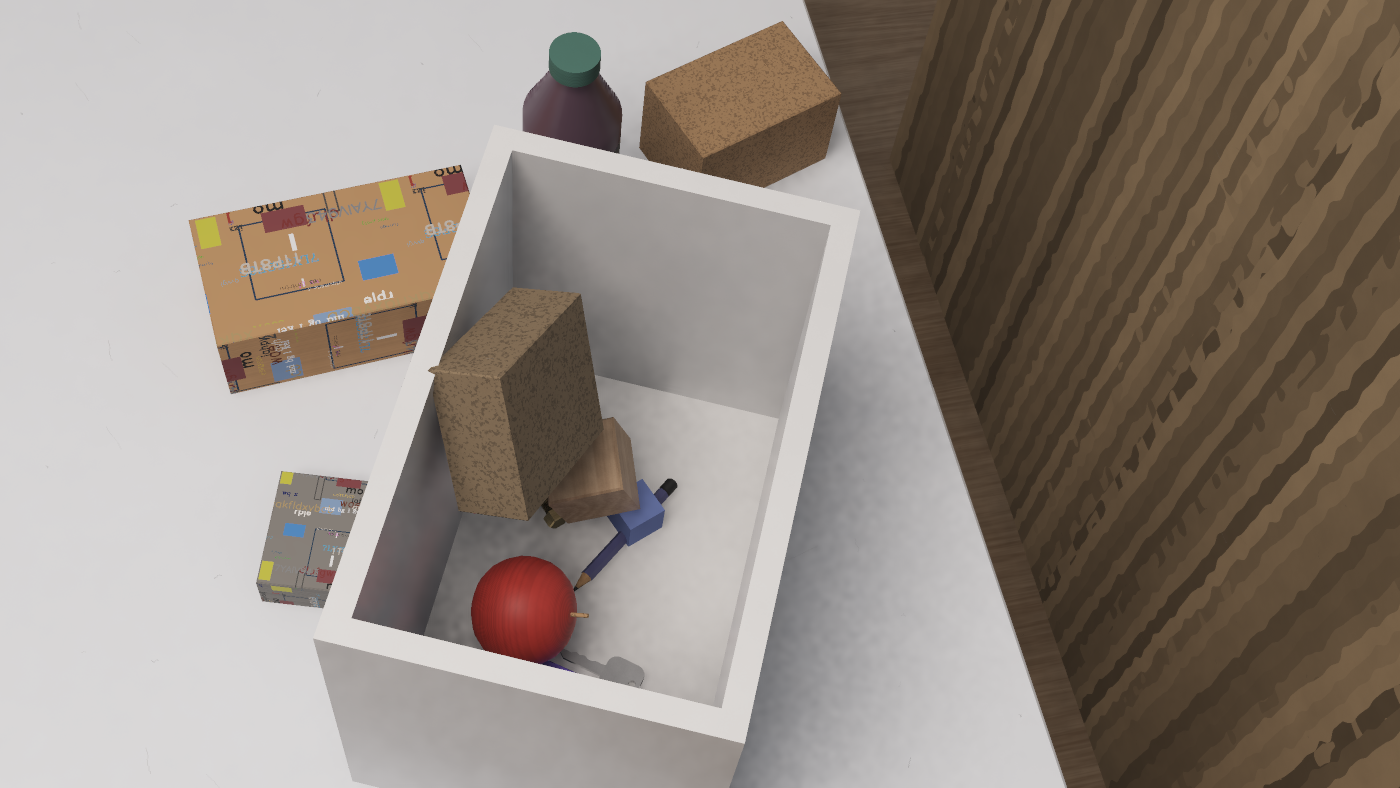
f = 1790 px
Query: Looking at this photo, what's the depth of the key at (x=610, y=670)? No need to be exact. Don't use digits.
Result: one hundred four centimetres
Query: Not the pixel distance, the real one: how far is the cube at (x=599, y=479) from the box at (x=517, y=402)? No need to be exact. Don't use digits.
Result: fifteen centimetres
Query: depth of the cube at (x=599, y=479)
No need to be exact. Don't use digits.
Result: one hundred two centimetres
Query: The box at (x=517, y=402) is how far from the camera? No need to be exact. Don't use digits.
Result: eighty-eight centimetres
Query: What's the range from the camera to point (x=1313, y=380)? No need to be exact. Don't use digits.
Result: one hundred thirty-seven centimetres
Query: Looking at this photo, what's the depth of point (x=1339, y=578)? No need to be exact. Don't use digits.
Result: one hundred thirty-eight centimetres
